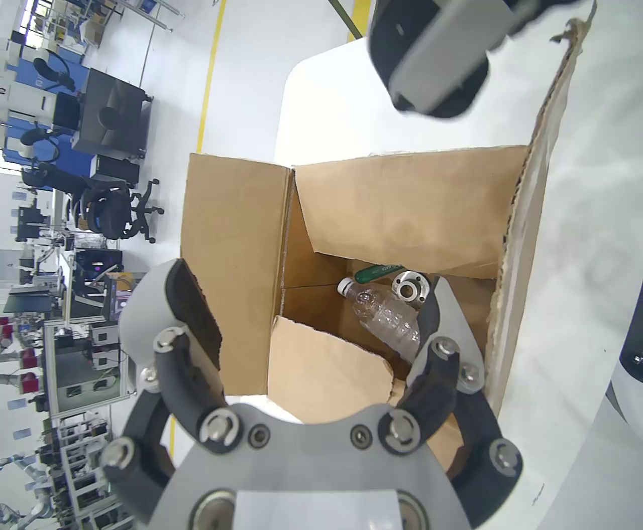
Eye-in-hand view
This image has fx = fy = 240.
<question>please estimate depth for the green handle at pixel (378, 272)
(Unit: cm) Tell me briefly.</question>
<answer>Approximately 38 centimeters.</answer>
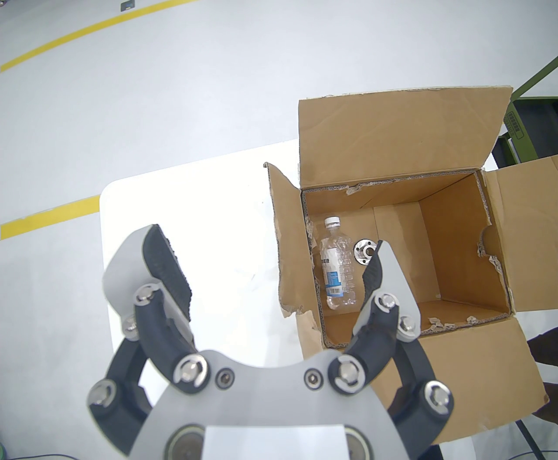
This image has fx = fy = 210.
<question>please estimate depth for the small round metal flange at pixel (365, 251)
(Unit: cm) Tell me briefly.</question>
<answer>Approximately 46 centimeters.</answer>
